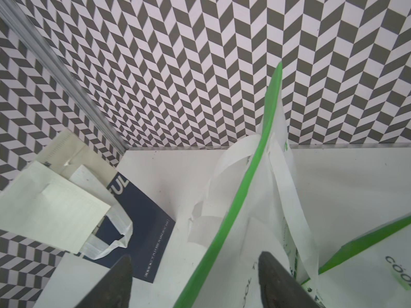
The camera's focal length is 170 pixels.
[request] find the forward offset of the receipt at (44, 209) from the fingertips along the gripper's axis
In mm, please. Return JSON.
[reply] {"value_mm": 94}
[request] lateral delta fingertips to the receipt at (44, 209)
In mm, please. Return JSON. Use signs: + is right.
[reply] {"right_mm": -168}
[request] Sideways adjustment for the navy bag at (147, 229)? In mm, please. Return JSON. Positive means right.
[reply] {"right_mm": -81}
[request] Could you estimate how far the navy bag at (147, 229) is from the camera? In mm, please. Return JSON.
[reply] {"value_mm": 343}
